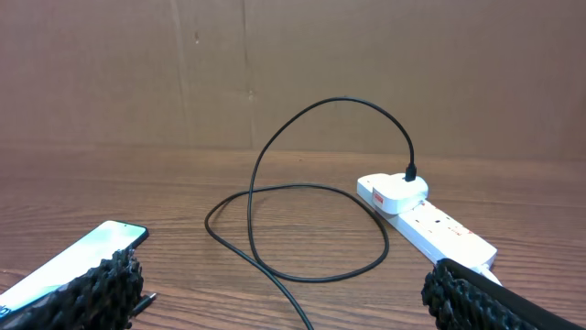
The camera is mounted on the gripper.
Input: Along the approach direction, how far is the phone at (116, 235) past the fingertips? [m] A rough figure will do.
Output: It's 0.24 metres.
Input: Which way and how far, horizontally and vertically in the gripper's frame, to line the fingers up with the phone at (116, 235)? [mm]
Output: Aligning the claw with the phone at (116, 235) in gripper coordinates takes 228 millimetres to the left and 173 millimetres down.
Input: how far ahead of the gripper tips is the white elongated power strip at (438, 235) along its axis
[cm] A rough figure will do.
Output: 20 centimetres in the pointing direction.
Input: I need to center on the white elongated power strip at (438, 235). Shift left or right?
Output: Easy: right.
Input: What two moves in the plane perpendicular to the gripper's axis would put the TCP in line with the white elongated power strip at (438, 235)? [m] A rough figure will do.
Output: It's 0.17 metres to the right and 0.14 metres down in the gripper's frame.
